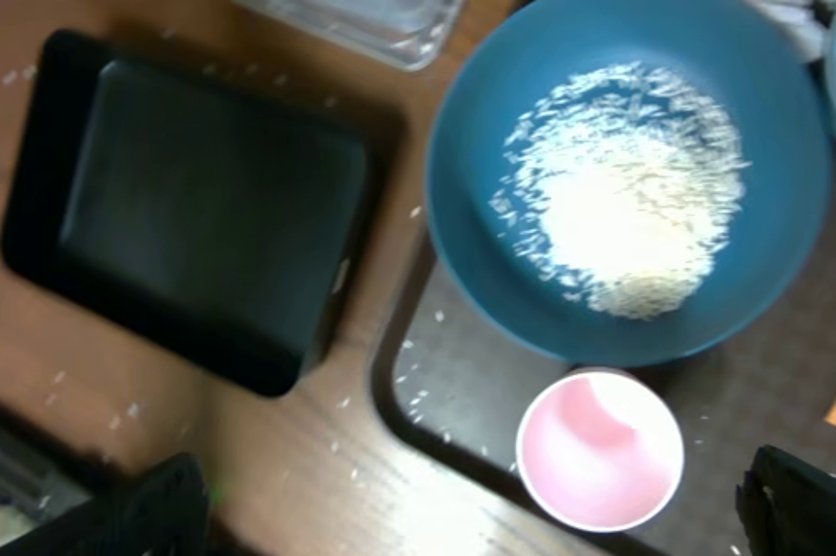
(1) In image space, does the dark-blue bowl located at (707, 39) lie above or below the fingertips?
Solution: Above
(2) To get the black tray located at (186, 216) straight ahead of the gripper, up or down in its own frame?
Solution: Down
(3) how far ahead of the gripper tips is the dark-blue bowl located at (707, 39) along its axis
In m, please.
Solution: 0.246 meters
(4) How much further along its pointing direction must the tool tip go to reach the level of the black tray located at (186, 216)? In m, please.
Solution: 0.323 meters
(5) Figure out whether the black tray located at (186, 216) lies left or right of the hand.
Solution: Left
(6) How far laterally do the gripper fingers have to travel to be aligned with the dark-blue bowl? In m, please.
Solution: 0.126 meters right
